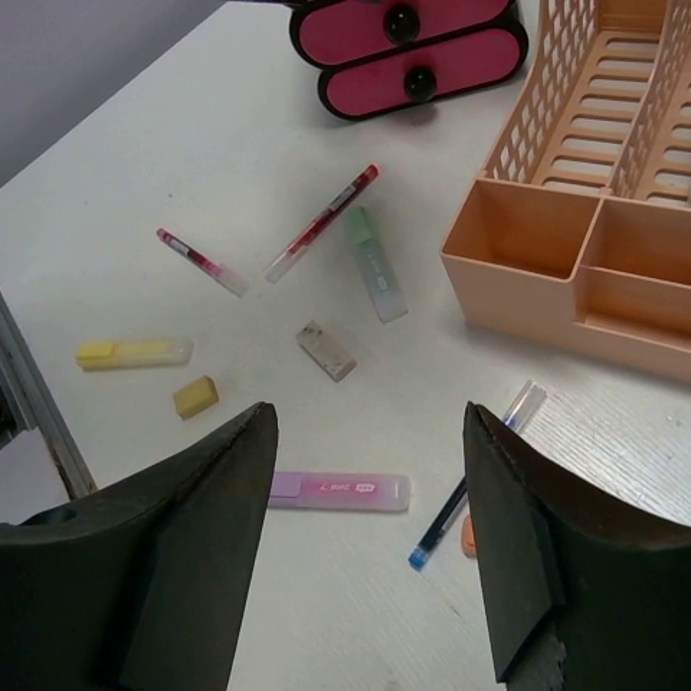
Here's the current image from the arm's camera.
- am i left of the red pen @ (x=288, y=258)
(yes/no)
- No
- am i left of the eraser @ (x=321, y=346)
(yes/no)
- No
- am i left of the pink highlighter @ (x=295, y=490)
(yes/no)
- No
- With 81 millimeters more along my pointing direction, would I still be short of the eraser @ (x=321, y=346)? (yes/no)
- Yes
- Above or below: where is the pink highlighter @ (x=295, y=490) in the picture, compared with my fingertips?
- Below
